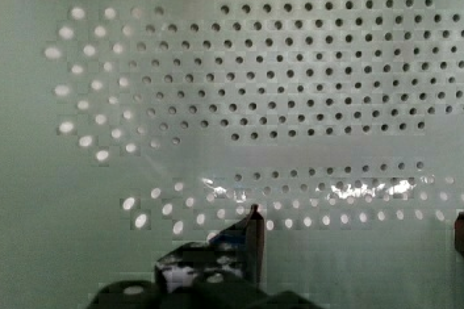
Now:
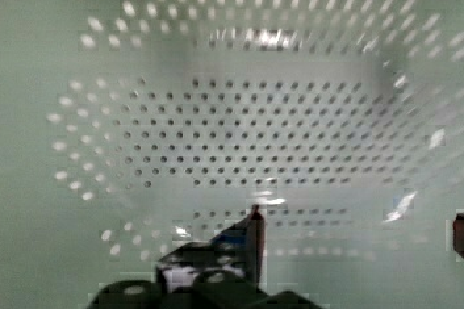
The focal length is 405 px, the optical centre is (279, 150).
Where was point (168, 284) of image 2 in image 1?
on the gripper
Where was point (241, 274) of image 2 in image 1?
on the gripper
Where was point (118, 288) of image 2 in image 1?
on the gripper
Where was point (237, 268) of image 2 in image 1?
on the gripper
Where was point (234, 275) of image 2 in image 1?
on the gripper
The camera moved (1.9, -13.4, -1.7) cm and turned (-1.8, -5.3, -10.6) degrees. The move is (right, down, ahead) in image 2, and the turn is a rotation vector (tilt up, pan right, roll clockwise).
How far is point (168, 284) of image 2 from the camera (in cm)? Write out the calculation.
Same point in image 1: it moves with the camera, so can't triangulate
Depth ≈ 10.4 cm
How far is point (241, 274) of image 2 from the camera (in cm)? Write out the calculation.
Same point in image 1: it moves with the camera, so can't triangulate
Depth ≈ 10.8 cm
